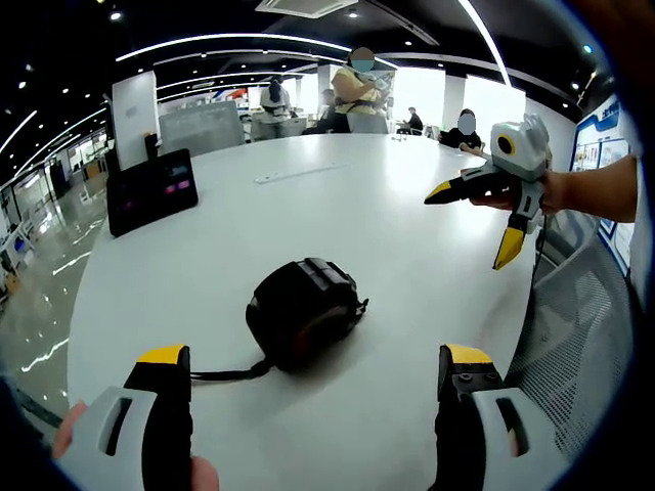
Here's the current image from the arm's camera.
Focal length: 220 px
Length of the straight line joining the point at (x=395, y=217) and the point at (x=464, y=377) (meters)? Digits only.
0.359
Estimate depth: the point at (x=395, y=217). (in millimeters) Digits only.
397
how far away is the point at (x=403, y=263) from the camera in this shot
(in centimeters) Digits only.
29.1
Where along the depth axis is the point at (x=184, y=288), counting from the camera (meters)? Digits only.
0.240
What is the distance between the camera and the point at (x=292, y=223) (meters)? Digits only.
0.366
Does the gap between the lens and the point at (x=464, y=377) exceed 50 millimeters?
Yes.
